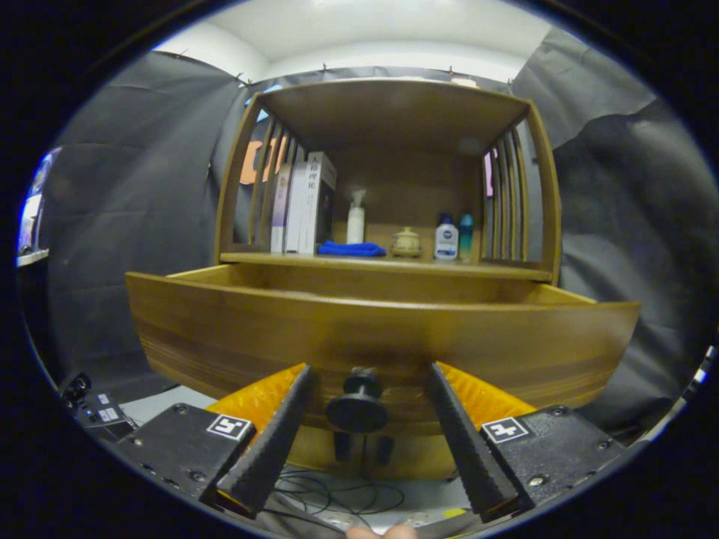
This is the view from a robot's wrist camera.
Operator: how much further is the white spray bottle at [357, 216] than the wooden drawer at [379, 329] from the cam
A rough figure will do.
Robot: about 476 millimeters
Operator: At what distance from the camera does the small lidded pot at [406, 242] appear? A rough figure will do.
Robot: about 570 millimeters
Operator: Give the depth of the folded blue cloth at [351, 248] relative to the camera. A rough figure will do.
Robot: about 526 millimeters
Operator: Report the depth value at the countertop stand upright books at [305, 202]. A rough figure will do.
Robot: about 513 millimeters
